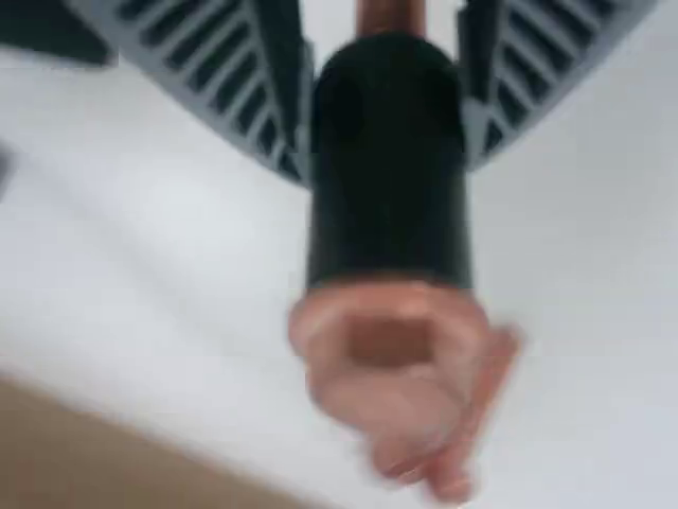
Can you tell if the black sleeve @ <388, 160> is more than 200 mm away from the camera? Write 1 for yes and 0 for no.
0
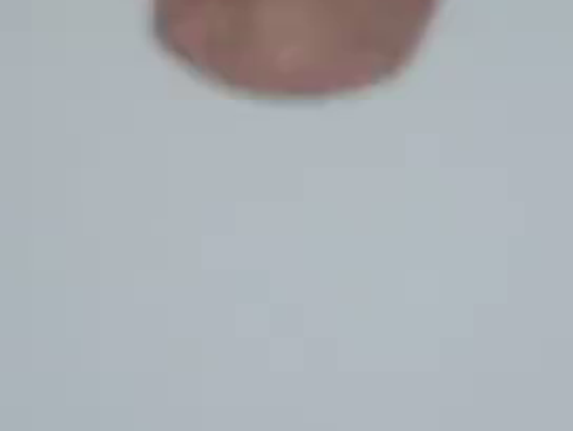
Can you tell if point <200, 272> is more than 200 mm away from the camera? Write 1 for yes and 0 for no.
1
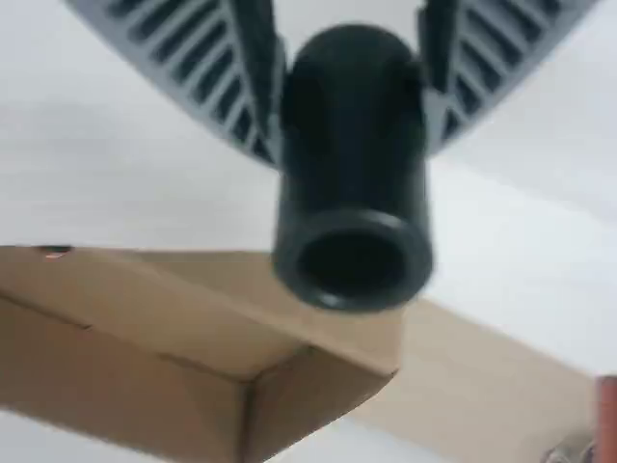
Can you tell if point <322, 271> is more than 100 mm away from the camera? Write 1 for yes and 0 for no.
0
